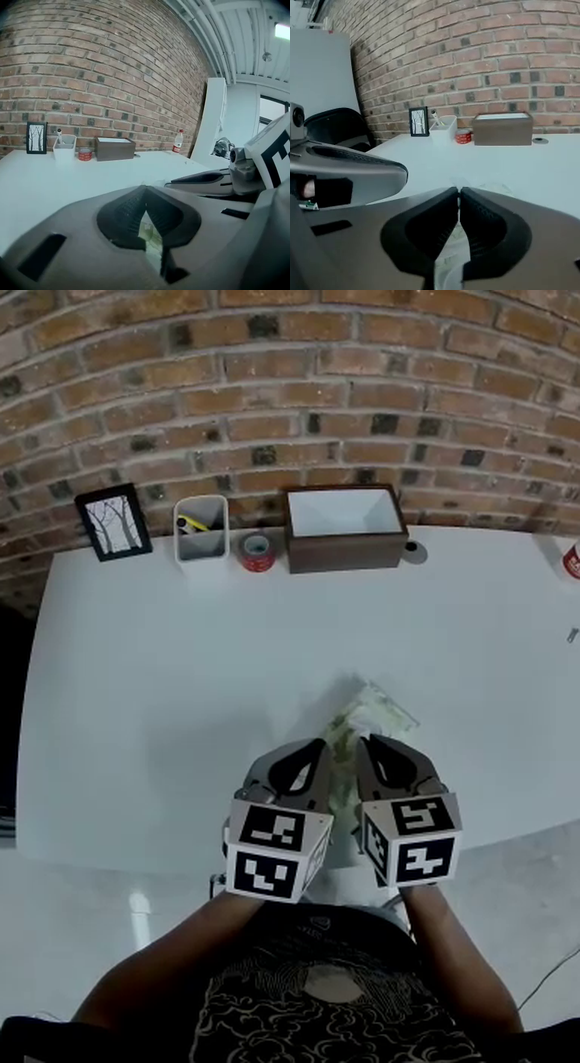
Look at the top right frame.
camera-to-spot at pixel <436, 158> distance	40.6 centimetres
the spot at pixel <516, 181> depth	22.4 centimetres
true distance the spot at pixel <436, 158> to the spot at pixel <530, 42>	54.1 centimetres
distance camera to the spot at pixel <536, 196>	17.2 centimetres
